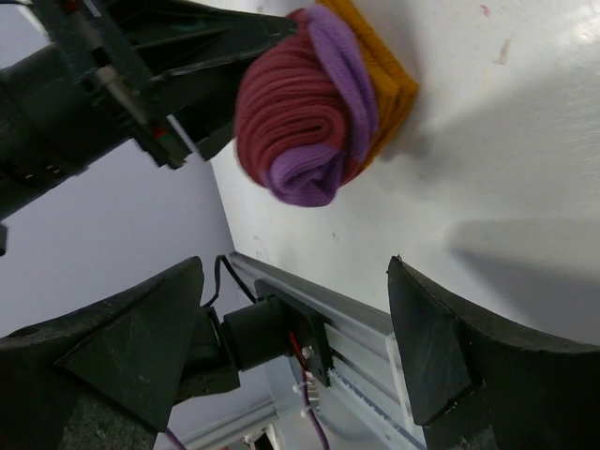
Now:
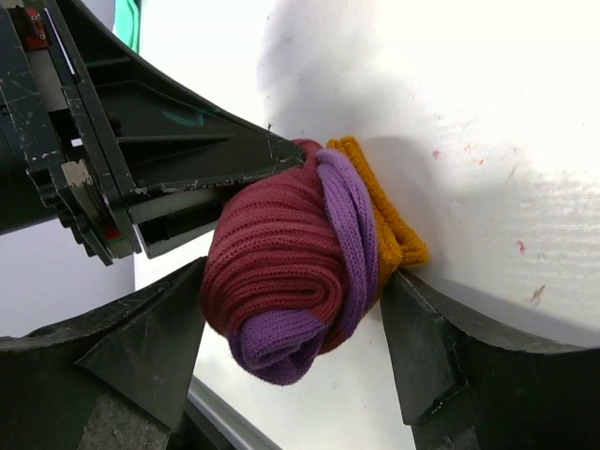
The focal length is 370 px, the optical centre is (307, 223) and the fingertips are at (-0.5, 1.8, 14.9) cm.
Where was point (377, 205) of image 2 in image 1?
[364, 43]
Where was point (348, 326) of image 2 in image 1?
[359, 150]
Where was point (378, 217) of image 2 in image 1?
[365, 54]
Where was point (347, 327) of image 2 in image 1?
[358, 151]
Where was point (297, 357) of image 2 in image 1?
[323, 184]
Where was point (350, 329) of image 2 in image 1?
[362, 153]
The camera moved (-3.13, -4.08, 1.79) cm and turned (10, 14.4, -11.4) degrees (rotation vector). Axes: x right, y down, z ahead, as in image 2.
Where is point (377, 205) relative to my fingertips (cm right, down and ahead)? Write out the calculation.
Match in image 1: (364, 43)
Lens distortion: small
Corrected for the turn = (364, 43) rotated by (-10, -14.4, 11.4) degrees = (296, 124)
Parallax in x = 296 − 377 = -81 px
Pixels from centre = 296 − 307 = -11 px
Depth = (focal length × move right − pixels from centre × move ahead) / parallax = (370 × (-3.13) − (-11) × 1.79) / (-81) = (-1158.1 − (-19.69)) / (-81) = -1138.41 / (-81) = 14.1 cm
Right of the camera = (x − centre x) × depth / focal length = (377 − 307) × 14.1 / 370 = 2.7 cm
Down from the camera = (y − centre y) × depth / focal length = (205 − 223) × 14.1 / 370 = -0.7 cm
Offset = (right, down, depth) − fingertips = (2.7, -0.7, 14.1) − (-0.5, 1.8, 14.9) = (3.2, -2.5, -0.8) cm
Would the fingertips close on that exact spot? no
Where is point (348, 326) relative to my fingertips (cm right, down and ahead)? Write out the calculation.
Match in image 1: (359, 150)
Lens distortion: small
Corrected for the turn = (359, 150) rotated by (-10, -14.4, 11.4) degrees = (273, 218)
Parallax in y = 218 − 326 = -108 px
Pixels from centre = 218 − 223 = -5 px
Depth = (focal length × move down − pixels from centre × move ahead) / parallax = (370 × (-4.08) − (-5) × 1.79) / (-108) = (-1509.6 − (-8.95)) / (-108) = -1500.65 / (-108) = 13.9 cm
Right of the camera = (x − centre x) × depth / focal length = (348 − 307) × 13.9 / 370 = 1.5 cm
Down from the camera = (y − centre y) × depth / focal length = (326 − 223) × 13.9 / 370 = 3.9 cm
Offset = (right, down, depth) − fingertips = (1.5, 3.9, 13.9) − (-0.5, 1.8, 14.9) = (2.0, 2.1, -1.0) cm
Would the fingertips close on that exact spot? maybe
